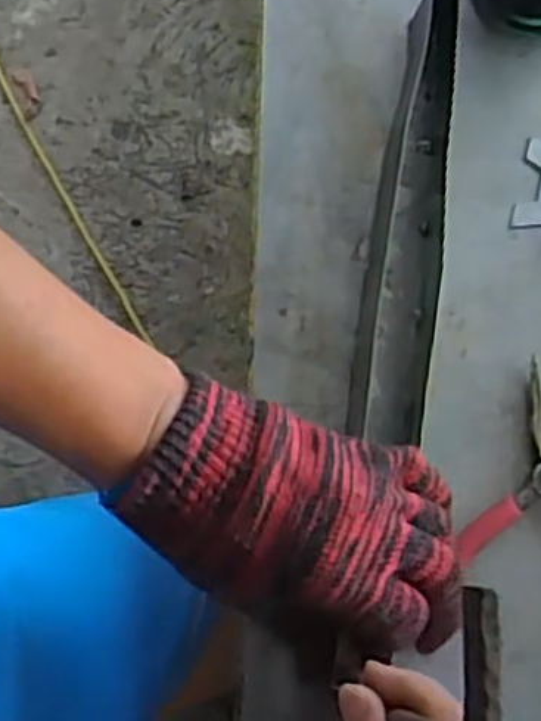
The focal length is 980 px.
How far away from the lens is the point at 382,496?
0.392 m

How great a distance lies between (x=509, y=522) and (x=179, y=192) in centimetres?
95.2

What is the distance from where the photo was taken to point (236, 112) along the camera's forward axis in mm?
1390

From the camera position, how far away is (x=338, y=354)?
0.494 meters

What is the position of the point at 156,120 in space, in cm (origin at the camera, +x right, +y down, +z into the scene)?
(-16.2, -34.1, 137.2)

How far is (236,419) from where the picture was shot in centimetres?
40.0

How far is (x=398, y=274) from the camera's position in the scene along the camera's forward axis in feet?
1.658

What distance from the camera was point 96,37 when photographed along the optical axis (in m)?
1.409

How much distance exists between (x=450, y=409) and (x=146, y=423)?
17.5 centimetres

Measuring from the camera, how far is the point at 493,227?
51.8 centimetres

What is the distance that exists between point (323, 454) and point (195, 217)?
971mm

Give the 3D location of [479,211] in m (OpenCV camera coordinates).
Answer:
(0.109, -0.078, 0.520)

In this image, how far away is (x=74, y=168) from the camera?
4.419 feet

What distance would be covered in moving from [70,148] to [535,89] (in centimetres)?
92.2

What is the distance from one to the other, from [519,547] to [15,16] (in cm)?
121.1

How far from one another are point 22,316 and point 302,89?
0.846ft

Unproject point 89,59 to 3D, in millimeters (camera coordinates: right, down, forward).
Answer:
(-263, -435, 1391)

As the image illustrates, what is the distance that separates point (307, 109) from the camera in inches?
20.91

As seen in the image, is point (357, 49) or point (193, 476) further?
point (357, 49)
